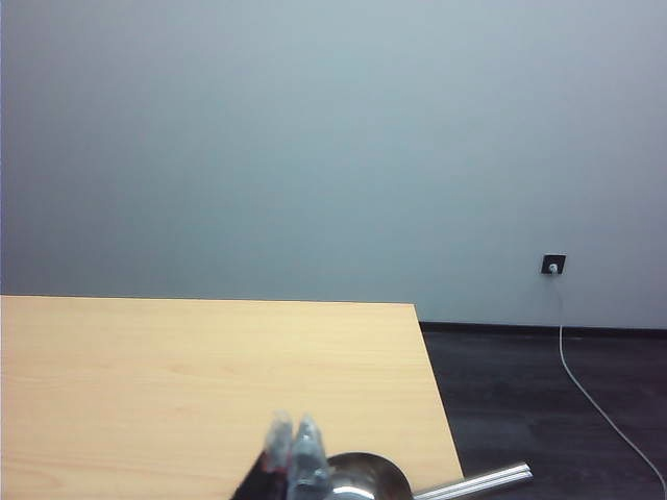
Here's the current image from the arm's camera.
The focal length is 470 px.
tool-frame move to the shiny metal scoop at pixel x=367, y=480: right by 30 millimetres / down by 326 millimetres / forward by 198 millimetres
